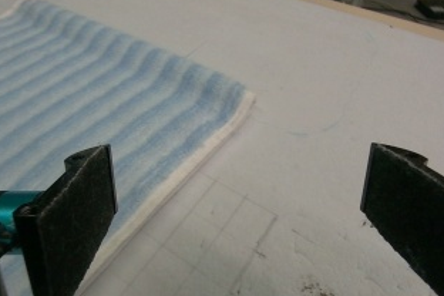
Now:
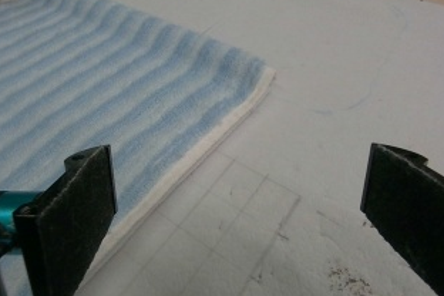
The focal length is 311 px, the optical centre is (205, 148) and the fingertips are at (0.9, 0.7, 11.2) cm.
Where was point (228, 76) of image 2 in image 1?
[211, 99]
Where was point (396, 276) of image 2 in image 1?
[362, 290]
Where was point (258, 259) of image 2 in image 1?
[237, 276]
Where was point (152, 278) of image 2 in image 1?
[138, 295]
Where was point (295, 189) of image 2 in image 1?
[272, 209]
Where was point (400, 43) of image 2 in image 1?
[371, 68]
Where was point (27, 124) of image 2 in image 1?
[17, 145]
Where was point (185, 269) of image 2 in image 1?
[169, 286]
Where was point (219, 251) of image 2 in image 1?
[201, 268]
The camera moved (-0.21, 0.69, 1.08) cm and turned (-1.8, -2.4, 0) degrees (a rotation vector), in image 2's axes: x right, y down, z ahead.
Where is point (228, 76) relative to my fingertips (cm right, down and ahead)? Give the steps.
Match in image 1: (211, 99)
Lens distortion: small
Corrected for the turn = (211, 99) rotated by (1.8, 2.4, 0) degrees = (224, 89)
Parallax in y = 89 − 76 = 13 px
Pixels from centre = 89 − 148 = -59 px
Depth = (focal length × move down − pixels from centre × move ahead) / parallax = (311 × 0.69 − (-59) × 1.08) / 13 = (214.59 − (-63.72)) / 13 = 278.31 / 13 = 21.4 cm
Right of the camera = (x − centre x) × depth / focal length = (228 − 205) × 21.4 / 311 = 1.6 cm
Down from the camera = (y − centre y) × depth / focal length = (76 − 148) × 21.4 / 311 = -5.0 cm
From the fingertips = (right, down, depth) − fingertips = (1.6, -5.0, 21.4) − (0.9, 0.7, 11.2) = (0.7, -5.7, 10.2) cm
Between the fingers? no
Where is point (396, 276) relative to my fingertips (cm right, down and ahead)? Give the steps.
Match in image 1: (362, 290)
Lens distortion: small
Corrected for the turn = (362, 290) rotated by (1.8, 2.4, 0) degrees = (376, 281)
Parallax in x = 376 − 396 = -20 px
Pixels from centre = 376 − 205 = 171 px
Depth = (focal length × move right − pixels from centre × move ahead) / parallax = (311 × (-0.21) − 171 × 1.08) / (-20) = (-65.31 − 184.68) / (-20) = -249.99 / (-20) = 12.5 cm
Right of the camera = (x − centre x) × depth / focal length = (396 − 205) × 12.5 / 311 = 7.7 cm
Down from the camera = (y − centre y) × depth / focal length = (276 − 148) × 12.5 / 311 = 5.1 cm
From the fingertips = (right, down, depth) − fingertips = (7.7, 5.1, 12.5) − (0.9, 0.7, 11.2) = (6.8, 4.4, 1.3) cm
Between the fingers? no
